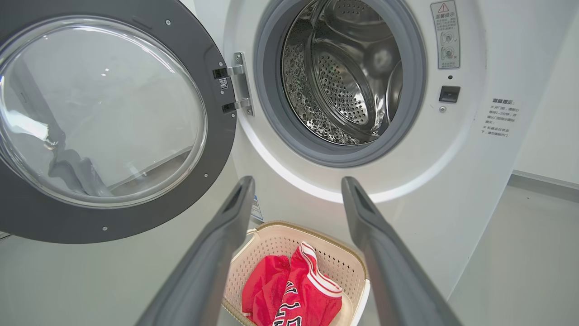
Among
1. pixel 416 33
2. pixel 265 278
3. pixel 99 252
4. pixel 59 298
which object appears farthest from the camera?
pixel 99 252

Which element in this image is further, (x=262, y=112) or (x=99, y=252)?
(x=99, y=252)

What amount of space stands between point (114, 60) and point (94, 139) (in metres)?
0.112

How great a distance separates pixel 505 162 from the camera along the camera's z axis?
0.259 meters

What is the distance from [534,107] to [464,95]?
0.069 m

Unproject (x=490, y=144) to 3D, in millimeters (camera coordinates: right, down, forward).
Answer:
(243, -44, 260)

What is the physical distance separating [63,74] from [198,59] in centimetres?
18.8

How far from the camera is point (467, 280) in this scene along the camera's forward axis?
19.59 inches

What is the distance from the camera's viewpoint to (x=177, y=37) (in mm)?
343

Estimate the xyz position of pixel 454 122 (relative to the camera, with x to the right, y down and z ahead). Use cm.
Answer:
(21.6, -7.7, 28.3)

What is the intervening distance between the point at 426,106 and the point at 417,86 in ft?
0.095

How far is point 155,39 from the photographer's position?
1.050 ft

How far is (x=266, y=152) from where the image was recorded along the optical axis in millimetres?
516

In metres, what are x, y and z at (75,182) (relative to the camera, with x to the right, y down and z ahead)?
(-0.290, 0.002, 0.293)

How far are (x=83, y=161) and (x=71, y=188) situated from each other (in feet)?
0.127

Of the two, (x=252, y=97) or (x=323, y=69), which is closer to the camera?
(x=252, y=97)

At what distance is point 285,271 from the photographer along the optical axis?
0.480 m

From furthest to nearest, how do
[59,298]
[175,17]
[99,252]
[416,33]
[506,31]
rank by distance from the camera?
[99,252]
[59,298]
[175,17]
[416,33]
[506,31]

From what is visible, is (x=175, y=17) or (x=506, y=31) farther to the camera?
(x=175, y=17)

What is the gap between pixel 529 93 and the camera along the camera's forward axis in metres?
0.219

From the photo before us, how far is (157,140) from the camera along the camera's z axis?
349 millimetres

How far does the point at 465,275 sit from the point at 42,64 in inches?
33.35

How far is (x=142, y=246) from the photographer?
68.0 centimetres
